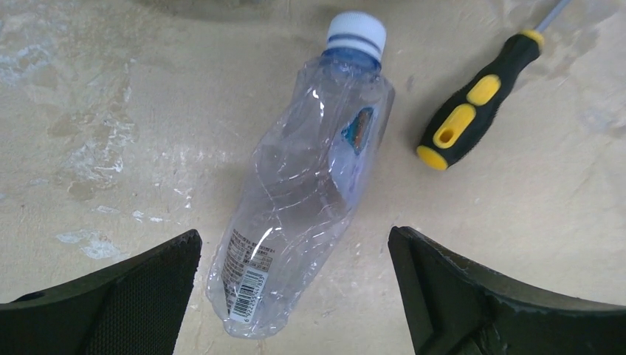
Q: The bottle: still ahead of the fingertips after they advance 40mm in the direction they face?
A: no
